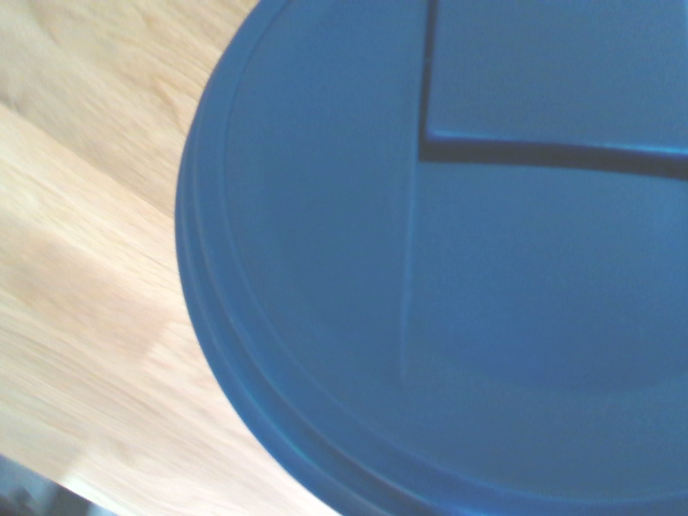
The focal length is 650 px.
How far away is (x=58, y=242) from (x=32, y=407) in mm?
116

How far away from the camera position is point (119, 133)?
43.2cm

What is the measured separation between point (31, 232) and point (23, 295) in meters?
0.042

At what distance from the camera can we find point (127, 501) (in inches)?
18.51

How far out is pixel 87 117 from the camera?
1.404 ft

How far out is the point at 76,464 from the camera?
46.1cm

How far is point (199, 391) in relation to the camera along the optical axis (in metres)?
0.463

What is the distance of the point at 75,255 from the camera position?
0.440 meters

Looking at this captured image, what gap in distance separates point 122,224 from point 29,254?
0.062 meters

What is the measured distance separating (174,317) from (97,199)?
3.73 inches

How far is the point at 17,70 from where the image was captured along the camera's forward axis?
1.369 ft

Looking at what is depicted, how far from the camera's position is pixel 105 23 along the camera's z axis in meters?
0.420

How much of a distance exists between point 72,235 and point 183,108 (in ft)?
0.370

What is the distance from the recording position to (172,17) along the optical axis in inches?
16.77

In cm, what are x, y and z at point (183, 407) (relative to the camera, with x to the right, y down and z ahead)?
(-11.5, 11.0, 46.4)

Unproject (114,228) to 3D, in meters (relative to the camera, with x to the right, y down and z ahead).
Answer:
(-0.155, -0.016, 0.441)

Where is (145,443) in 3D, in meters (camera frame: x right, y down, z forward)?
(-0.141, 0.135, 0.465)

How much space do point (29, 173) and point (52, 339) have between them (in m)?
0.112
